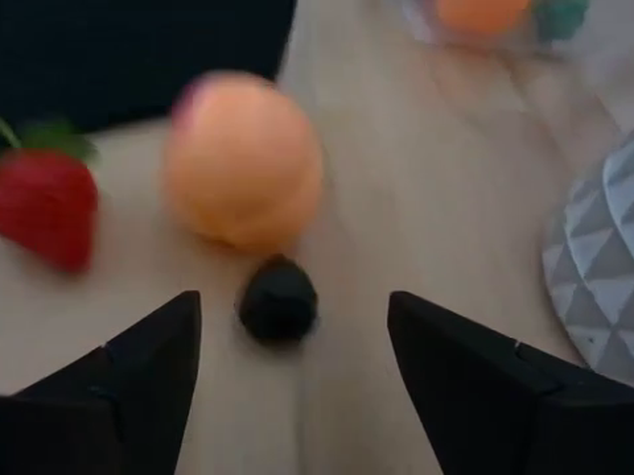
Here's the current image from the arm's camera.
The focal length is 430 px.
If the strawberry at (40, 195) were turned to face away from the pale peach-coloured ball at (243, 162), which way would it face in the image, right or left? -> left
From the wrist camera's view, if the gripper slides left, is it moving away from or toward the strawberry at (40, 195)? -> toward
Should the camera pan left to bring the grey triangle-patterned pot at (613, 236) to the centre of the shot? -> no
